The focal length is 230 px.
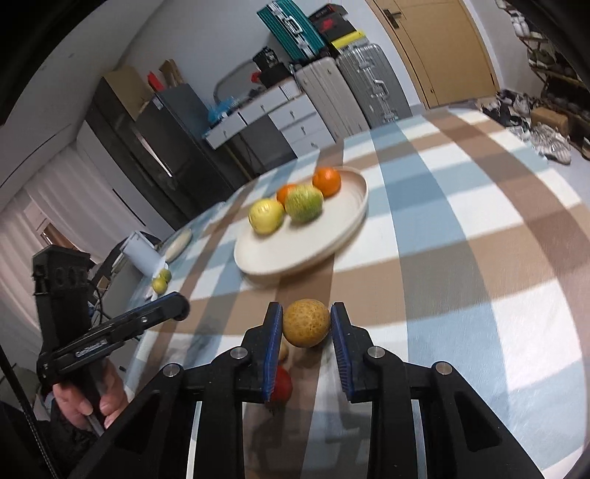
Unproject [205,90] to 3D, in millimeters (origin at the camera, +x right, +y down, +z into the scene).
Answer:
(-1044, -1711, 1720)

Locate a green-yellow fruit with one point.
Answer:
(305, 203)

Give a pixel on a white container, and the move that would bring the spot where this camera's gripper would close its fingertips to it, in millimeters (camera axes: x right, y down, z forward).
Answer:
[142,254], offset (-836, -42, 808)

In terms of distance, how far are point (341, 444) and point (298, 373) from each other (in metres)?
0.068

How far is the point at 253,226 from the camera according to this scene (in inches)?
12.44

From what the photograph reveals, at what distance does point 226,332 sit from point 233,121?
1.831 m

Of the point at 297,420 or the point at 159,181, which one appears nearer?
the point at 297,420

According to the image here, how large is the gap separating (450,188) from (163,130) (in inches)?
92.90

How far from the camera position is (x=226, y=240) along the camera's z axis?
422mm

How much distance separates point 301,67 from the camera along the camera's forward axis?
1.231m

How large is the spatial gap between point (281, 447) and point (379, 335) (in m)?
0.112

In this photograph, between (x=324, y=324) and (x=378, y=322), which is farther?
(x=378, y=322)

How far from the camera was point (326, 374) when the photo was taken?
0.149 meters

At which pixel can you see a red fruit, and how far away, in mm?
(281,385), 139 mm

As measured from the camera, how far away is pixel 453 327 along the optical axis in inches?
4.82

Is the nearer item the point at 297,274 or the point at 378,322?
the point at 378,322

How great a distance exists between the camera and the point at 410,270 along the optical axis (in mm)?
173

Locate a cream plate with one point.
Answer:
(332, 235)

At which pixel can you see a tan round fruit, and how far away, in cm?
[305, 322], 12.2 cm

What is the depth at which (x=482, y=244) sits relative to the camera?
0.146 meters

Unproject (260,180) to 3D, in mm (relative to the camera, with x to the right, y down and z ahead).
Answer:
(-125, -207, 596)

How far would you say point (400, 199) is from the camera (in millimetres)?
238

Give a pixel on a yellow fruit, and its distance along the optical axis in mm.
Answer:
(266, 216), 304 mm
